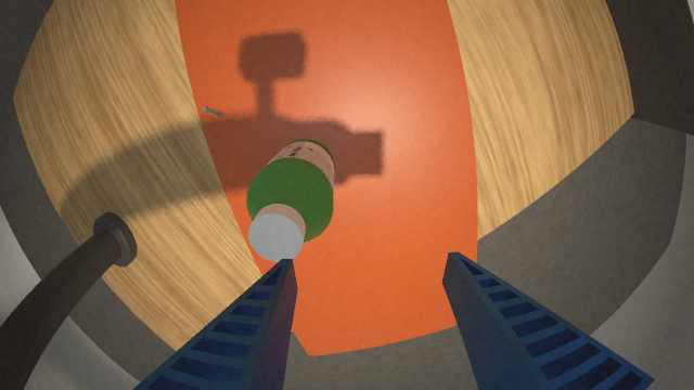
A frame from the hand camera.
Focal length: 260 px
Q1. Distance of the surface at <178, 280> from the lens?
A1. About 12.5 in.

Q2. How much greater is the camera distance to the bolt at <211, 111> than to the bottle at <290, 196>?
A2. About 3.4 in.

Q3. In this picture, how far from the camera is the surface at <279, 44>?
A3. About 8.5 in.

